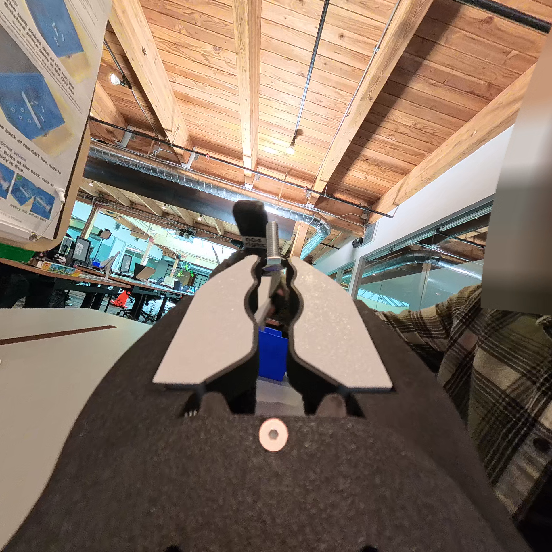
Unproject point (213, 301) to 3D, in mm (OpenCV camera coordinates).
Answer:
(-25, 10, 91)

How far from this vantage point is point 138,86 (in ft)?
10.867

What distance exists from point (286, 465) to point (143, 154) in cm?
510.3

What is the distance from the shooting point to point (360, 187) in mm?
4022

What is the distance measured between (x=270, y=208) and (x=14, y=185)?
3.953 metres

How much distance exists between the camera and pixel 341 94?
2.607 meters

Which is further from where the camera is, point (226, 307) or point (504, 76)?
point (504, 76)

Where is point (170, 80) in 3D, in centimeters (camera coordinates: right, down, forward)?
(-138.3, -256.3, 303.9)

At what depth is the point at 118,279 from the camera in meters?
3.114

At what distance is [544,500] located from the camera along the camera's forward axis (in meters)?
0.225

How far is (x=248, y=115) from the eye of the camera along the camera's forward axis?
2.781 metres

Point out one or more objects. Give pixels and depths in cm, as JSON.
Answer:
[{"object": "plaid sleeve", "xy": [478, 373], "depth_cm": 31.1}, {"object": "silver bolt", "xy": [272, 242], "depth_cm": 14.2}, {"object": "timber ceiling", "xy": [298, 89], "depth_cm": 268.4}, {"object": "blue bin", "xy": [272, 355], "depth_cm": 55.3}]

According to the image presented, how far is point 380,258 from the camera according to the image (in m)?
4.381

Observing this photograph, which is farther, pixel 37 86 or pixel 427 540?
pixel 37 86

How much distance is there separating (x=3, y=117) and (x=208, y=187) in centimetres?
412.0

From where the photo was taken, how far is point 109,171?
4430mm

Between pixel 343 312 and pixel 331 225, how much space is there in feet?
15.018
